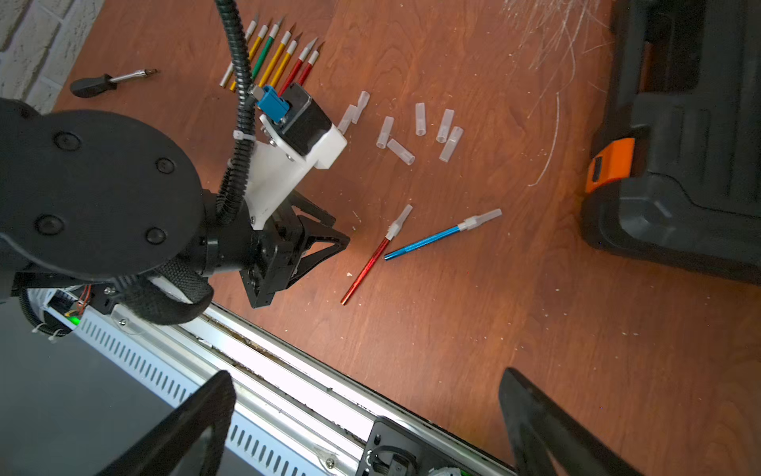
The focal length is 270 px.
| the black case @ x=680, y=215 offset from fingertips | 24.2 cm to the right; 0.7 cm up; 13.1 cm forward |
